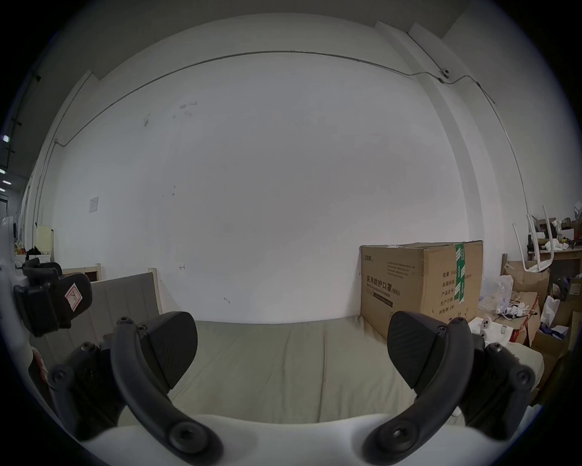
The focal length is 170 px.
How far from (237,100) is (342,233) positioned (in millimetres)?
1411

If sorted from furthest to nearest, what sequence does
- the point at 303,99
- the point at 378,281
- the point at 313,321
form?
the point at 303,99, the point at 313,321, the point at 378,281

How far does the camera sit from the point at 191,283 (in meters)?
1.061

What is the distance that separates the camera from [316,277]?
3.608 feet

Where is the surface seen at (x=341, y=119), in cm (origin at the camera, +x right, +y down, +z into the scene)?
(41.3, -92.0, 116.5)

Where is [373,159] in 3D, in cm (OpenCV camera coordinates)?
(64.1, -57.3, 115.3)

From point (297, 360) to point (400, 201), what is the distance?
4.131 feet

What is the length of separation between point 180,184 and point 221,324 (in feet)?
3.477

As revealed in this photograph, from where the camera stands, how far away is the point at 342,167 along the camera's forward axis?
3.759 feet

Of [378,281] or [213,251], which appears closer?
[378,281]

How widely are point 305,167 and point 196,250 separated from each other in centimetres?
95.2

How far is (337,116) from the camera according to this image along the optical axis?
116.6 cm

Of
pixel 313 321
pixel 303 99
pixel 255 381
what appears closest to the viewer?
pixel 255 381

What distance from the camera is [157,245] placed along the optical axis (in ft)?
3.481

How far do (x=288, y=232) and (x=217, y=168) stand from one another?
2.270 feet

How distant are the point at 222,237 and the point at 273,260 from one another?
379 millimetres

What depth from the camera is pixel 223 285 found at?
42.21 inches

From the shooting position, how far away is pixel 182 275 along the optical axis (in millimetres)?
1062

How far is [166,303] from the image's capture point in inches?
40.80

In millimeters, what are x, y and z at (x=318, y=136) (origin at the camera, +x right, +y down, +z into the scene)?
(210, -729, 1155)

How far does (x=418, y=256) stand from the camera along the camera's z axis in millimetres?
547

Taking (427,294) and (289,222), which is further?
(289,222)

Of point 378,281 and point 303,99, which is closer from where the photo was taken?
point 378,281
